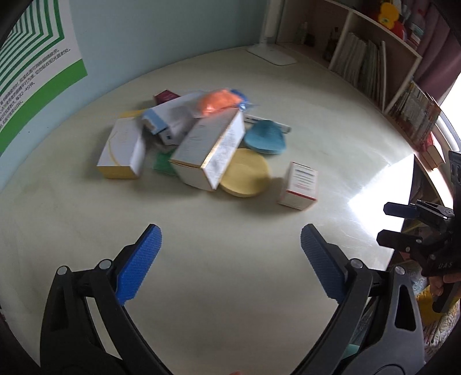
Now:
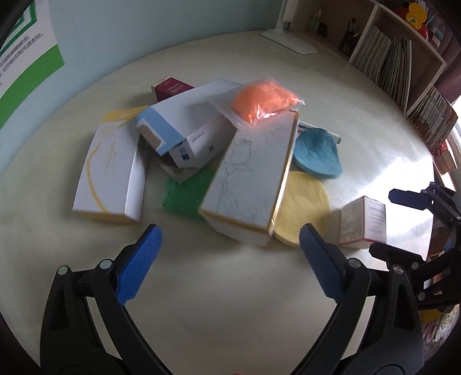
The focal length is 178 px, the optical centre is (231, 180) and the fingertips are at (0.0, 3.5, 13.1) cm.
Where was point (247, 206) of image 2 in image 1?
[193, 156]
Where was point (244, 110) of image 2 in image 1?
[202, 108]
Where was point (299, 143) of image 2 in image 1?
[252, 131]
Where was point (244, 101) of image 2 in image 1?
[203, 103]
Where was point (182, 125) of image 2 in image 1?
[167, 119]
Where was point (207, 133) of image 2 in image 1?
[183, 123]
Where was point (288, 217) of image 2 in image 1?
[231, 176]
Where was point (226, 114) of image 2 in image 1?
[192, 111]
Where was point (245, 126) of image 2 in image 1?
[202, 117]
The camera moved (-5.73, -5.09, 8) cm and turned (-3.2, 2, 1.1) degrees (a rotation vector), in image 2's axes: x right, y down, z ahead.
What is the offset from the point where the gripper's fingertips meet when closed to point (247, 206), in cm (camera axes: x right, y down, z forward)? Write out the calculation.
In image 1: (193, 156)
Lens distortion: small
Corrected for the turn = (193, 156) rotated by (3.2, -2, -1.1) degrees = (186, 146)
Shift in x = 186 - 247 = -61 px
Pixels from centre = 186 - 231 = -45 px
Depth = (focal length * move right - pixels from centre * move ahead) / shift = (178 * (-5.73) - (-45) * 8) / (-61) = (-1019.94 - (-360)) / (-61) = -659.94 / (-61) = 10.8 cm
Right of the camera = (x - centre x) * depth / focal length = (247 - 231) * 10.8 / 178 = 1.0 cm
Down from the camera = (y - centre y) * depth / focal length = (206 - 180) * 10.8 / 178 = 1.6 cm
From the fingertips = (right, down, depth) - fingertips = (1.0, 1.6, 10.8) - (0.0, 3.5, 13.1) = (1.0, -1.9, -2.3) cm
Between the fingers? no
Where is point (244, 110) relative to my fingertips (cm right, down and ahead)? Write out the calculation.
In image 1: (202, 108)
Lens distortion: too large to triangulate
Depth ≈ 12.8 cm
Right of the camera ≈ 1.0 cm
Down from the camera ≈ -5.3 cm
From the fingertips = (right, down, depth) - fingertips = (1.0, -5.3, 12.8) - (0.0, 3.5, 13.1) = (1.0, -8.8, -0.3) cm
Between the fingers? no
